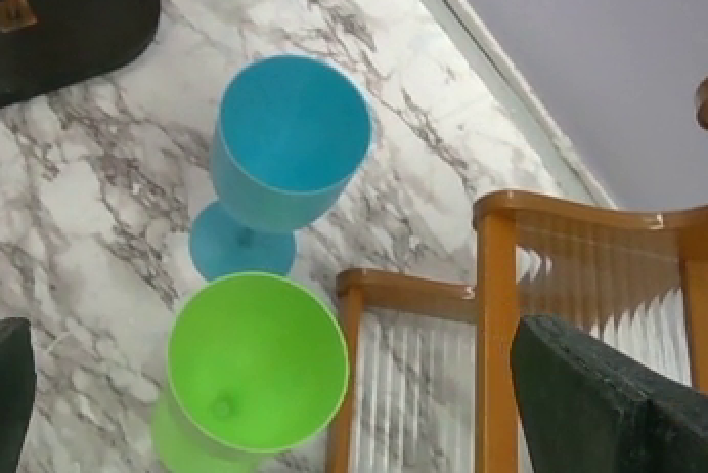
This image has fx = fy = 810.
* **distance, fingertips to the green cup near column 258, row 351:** 0.287 meters
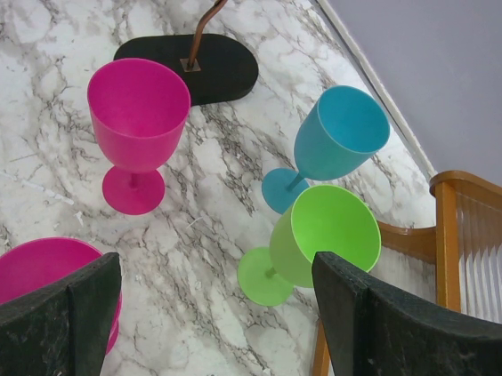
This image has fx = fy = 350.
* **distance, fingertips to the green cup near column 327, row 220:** 0.212 meters
